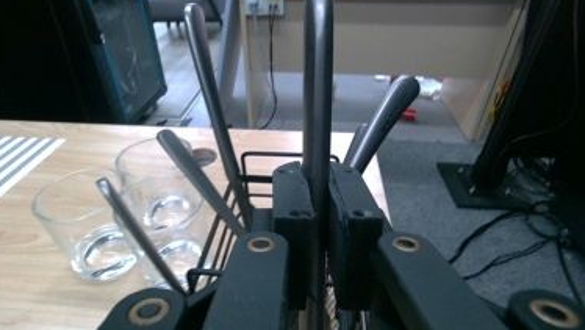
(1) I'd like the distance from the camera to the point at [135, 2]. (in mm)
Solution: 1724mm.
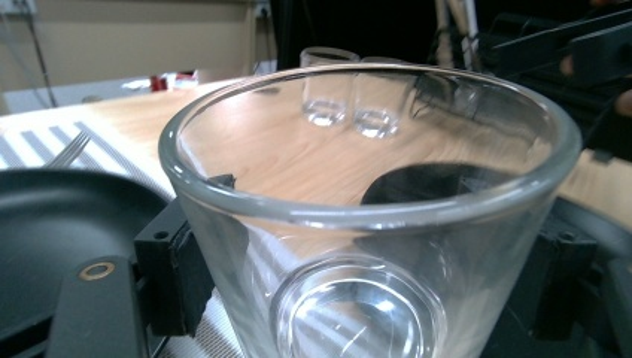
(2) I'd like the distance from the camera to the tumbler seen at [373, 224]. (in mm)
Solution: 47mm.
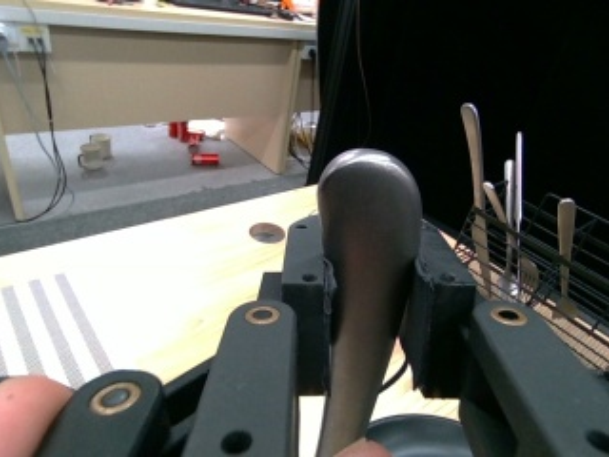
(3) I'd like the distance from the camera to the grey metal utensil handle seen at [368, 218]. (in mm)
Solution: 84mm.
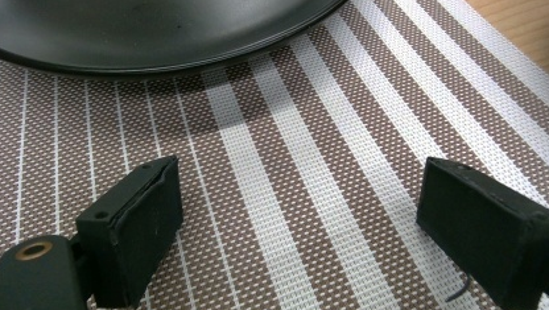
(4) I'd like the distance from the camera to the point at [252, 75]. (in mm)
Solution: 131mm.
